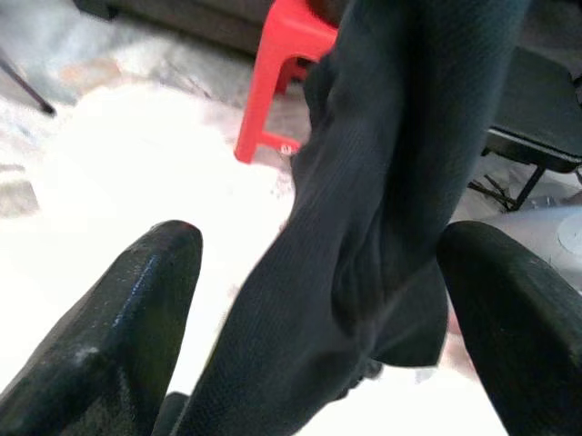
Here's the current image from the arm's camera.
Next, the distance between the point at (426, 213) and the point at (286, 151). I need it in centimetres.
95.0 cm
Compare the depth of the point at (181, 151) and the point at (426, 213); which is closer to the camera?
the point at (426, 213)
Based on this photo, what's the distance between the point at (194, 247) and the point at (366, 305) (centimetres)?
5.1 cm
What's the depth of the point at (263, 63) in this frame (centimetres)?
85.2 cm
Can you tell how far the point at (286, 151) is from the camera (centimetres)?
102.8 cm
